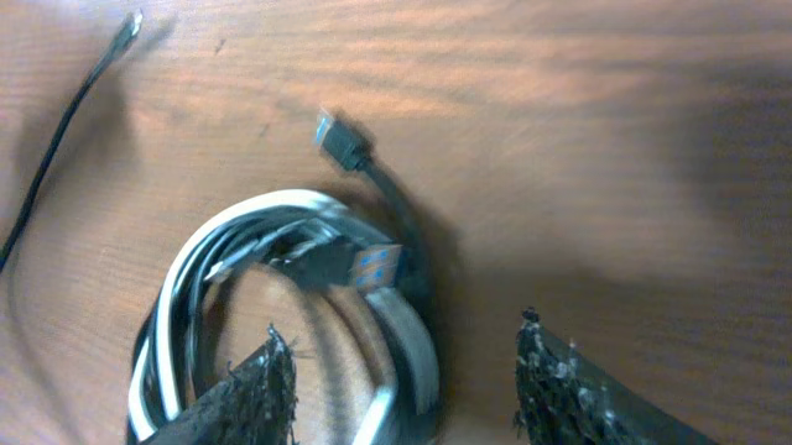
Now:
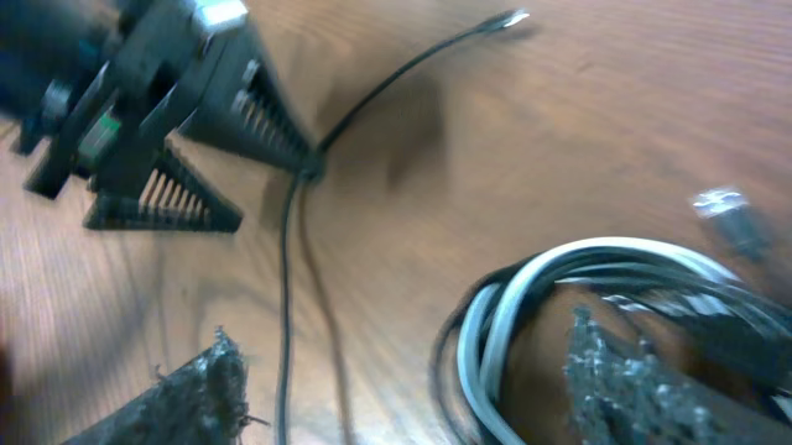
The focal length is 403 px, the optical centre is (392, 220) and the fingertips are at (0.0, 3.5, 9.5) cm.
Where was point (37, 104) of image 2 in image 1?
out of view
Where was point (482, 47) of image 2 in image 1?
[133, 62]
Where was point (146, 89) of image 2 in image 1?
out of view
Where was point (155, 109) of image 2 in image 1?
out of view
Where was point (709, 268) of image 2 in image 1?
[312, 200]
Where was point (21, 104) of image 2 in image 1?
out of view
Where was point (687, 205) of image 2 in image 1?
[313, 141]
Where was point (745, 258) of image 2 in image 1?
[354, 170]
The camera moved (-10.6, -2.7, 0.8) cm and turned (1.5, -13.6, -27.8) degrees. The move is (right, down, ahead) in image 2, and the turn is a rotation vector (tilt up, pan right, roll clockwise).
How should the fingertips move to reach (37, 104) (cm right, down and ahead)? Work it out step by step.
Same point in image 1: out of view, so can't triangulate
Depth by eye ≈ 14.5 cm
Right of the camera = (x - centre x) × depth / focal length = (37 - 392) × 14.5 / 403 = -12.8 cm
Down from the camera = (y - centre y) × depth / focal length = (104 - 220) × 14.5 / 403 = -4.2 cm
From the fingertips = (right, down, depth) - fingertips = (-12.8, -4.2, 14.5) - (0.0, 3.5, 9.5) = (-12.8, -7.7, 5.0) cm
If I closed now, would that point be between the fingertips? no
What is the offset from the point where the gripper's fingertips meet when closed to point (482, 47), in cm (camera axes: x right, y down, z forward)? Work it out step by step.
Same point in image 1: (133, 62)
Lens distortion: small
Without the rotation = (133, 62) rotated by (-1.5, 13.6, 27.8) degrees = (338, 16)
Parallax in x = 338 - 482 = -144 px
Pixels from centre = 338 - 392 = -54 px
Depth = (focal length × move right - pixels from centre × move ahead) / parallax = (403 × (-10.6) - (-54) × 0.8) / (-144) = (-4271.8 - (-43.2)) / (-144) = -4228.6 / (-144) = 29.4 cm
Right of the camera = (x - centre x) × depth / focal length = (482 - 392) × 29.4 / 403 = 6.6 cm
Down from the camera = (y - centre y) × depth / focal length = (47 - 220) × 29.4 / 403 = -12.6 cm
From the fingertips = (right, down, depth) - fingertips = (6.6, -12.6, 29.4) - (0.0, 3.5, 9.5) = (6.6, -16.1, 19.9) cm
If I closed now, would that point be between the fingertips? no
